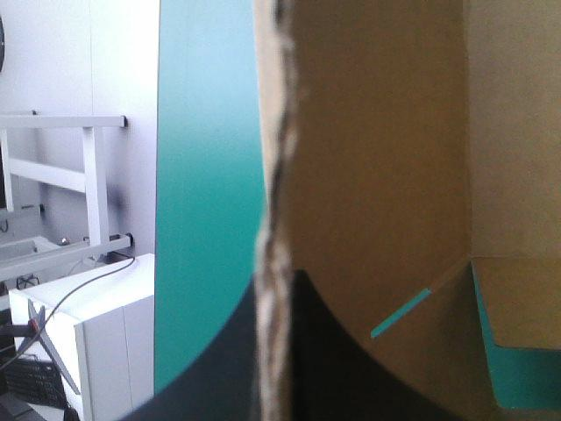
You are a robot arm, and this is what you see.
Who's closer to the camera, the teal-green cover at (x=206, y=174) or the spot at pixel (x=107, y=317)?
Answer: The teal-green cover at (x=206, y=174).
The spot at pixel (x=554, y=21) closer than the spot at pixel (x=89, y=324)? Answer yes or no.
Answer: Yes.
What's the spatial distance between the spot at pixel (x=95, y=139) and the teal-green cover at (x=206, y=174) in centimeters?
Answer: 186.0 cm.
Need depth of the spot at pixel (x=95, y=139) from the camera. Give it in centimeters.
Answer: 215.2 cm.
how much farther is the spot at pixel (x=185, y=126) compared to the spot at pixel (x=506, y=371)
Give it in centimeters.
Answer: 19.4 cm.
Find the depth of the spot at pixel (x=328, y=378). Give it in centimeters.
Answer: 6.9 cm.
